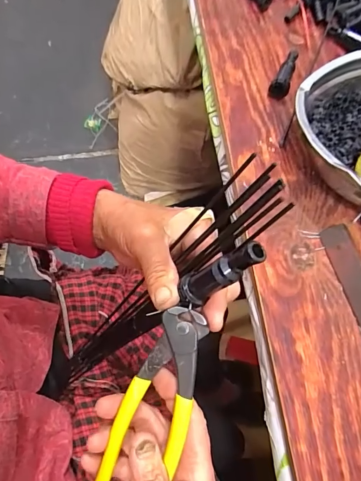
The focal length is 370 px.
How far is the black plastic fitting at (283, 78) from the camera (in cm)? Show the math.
Edge pixels: (297, 51), (273, 99)
Real span ≈ 6.9 cm
Span in the image = √((297 - 273)² + (99 - 51)²) = 54 px
Depth = focal length · real span / span in the image = 370 · 6.9 / 54 = 47.3 cm
